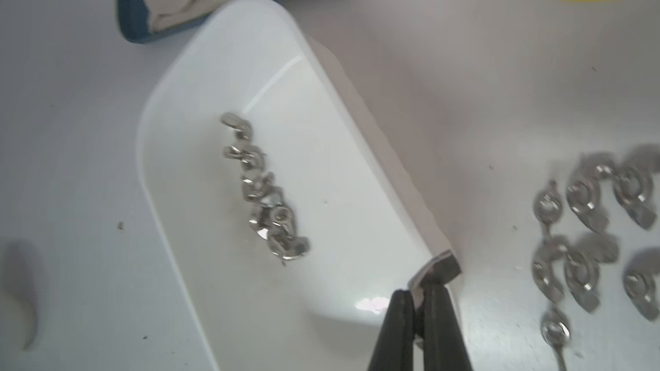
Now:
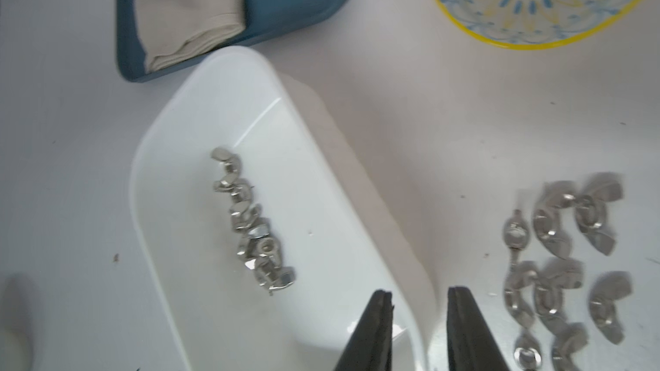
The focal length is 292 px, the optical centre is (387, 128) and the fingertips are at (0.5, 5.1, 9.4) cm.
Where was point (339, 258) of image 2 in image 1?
[358, 229]
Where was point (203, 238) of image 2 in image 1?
[215, 206]
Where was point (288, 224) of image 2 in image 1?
[302, 193]
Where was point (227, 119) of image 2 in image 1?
[239, 81]
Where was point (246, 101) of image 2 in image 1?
[260, 61]
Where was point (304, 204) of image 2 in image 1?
[320, 174]
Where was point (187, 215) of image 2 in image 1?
[198, 181]
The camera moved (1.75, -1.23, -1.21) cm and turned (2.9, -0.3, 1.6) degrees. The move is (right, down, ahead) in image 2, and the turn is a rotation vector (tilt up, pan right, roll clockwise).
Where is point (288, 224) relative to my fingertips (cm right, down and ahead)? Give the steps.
Same point in image 1: (302, 193)
Lens distortion: small
Corrected for the turn = (302, 193) rotated by (-2.9, 0.3, -1.6) degrees = (305, 211)
Disparity in x = 305 - 288 = 17 px
Pixels from centre = 305 - 387 = -82 px
Depth = (focal length · move right - pixels from centre · move ahead) / disparity = (292 · 1.75 - (-82) · (-1.21)) / 17 = (511 - 99.22) / 17 = 411.78 / 17 = 24.2 cm
Right of the camera ≈ -8.2 cm
Down from the camera ≈ 7.5 cm
From the fingertips = (right, down, depth) - fingertips = (-8.2, 7.5, 24.2) - (0.5, 5.1, 9.4) = (-8.7, 2.4, 14.8) cm
Is that point where the fingertips would close? no
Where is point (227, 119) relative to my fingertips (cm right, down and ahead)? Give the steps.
Same point in image 1: (239, 81)
Lens distortion: small, but non-square pixels can throw off triangulation
Depth ≈ 25.2 cm
Right of the camera = (x - centre x) · depth / focal length = (227 - 387) · 25.2 / 292 = -13.8 cm
Down from the camera = (y - centre y) · depth / focal length = (119 - 128) · 25.2 / 292 = -0.8 cm
From the fingertips = (right, down, depth) - fingertips = (-13.8, -0.8, 25.2) - (0.5, 5.1, 9.4) = (-14.3, -5.9, 15.8) cm
Is that point where the fingertips would close? no
